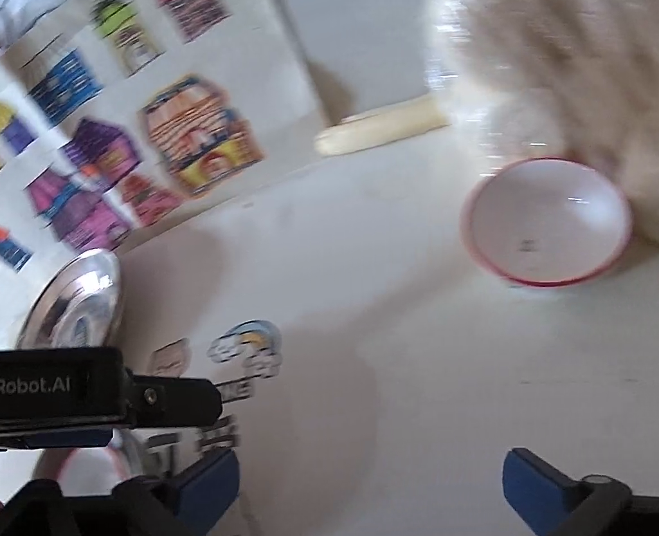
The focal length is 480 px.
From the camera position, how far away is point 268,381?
28.7 centimetres

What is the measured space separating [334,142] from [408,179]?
2.77 inches

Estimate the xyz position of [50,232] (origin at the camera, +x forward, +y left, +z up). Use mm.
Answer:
(410, 273, 43)

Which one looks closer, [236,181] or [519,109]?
[519,109]

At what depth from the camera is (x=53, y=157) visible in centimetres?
35.1

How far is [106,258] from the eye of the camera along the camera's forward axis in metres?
0.389

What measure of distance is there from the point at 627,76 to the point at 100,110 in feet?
1.158

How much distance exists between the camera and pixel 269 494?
241 millimetres

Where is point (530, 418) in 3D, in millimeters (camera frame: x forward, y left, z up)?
(207, -97, -71)

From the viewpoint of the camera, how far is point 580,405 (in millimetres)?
199

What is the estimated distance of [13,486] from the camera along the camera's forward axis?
0.338m

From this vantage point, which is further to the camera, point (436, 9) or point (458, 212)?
point (458, 212)

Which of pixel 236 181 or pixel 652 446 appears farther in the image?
pixel 236 181

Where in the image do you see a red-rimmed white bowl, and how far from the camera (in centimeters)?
[92, 462], 25.1 centimeters

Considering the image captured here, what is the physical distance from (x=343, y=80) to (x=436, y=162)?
9.7 cm

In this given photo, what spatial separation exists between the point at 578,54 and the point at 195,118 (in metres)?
0.275

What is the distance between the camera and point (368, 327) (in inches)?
10.97

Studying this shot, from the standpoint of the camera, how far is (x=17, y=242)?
409mm
